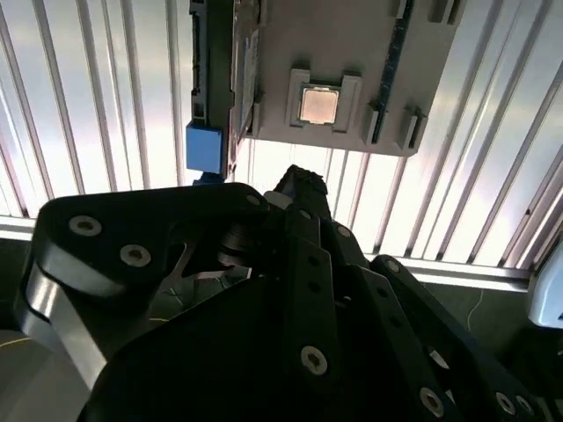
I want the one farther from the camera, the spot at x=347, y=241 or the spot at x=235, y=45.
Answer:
the spot at x=235, y=45
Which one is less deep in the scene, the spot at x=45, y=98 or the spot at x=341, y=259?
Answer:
the spot at x=341, y=259
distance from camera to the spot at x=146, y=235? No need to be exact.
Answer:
approx. 78 mm
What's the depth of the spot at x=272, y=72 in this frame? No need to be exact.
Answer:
approx. 321 mm
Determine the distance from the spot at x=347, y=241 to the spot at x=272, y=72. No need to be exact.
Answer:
approx. 243 mm
